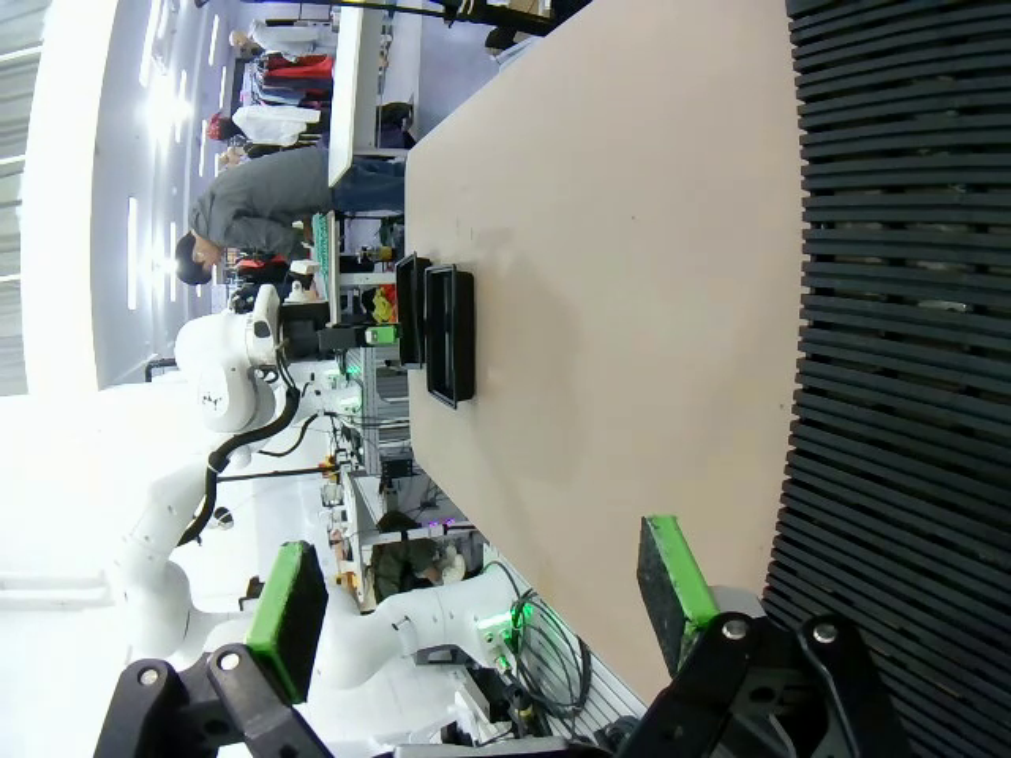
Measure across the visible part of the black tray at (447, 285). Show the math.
Real size ≈ 19.3 cm
Opposite edges: (450, 266), (450, 405)
Size in pixels = 405 - 266 = 139 px
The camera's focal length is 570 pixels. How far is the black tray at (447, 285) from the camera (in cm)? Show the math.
Depth = focal length * real size / size in pixels = 570 * 19.3 / 139 = 79.1 cm
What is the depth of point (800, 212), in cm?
27.0
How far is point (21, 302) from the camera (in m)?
3.15
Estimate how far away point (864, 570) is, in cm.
22.2
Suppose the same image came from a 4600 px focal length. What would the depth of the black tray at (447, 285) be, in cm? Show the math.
Depth = focal length * real size / size in pixels = 4600 * 19.3 / 139 = 638.7 cm
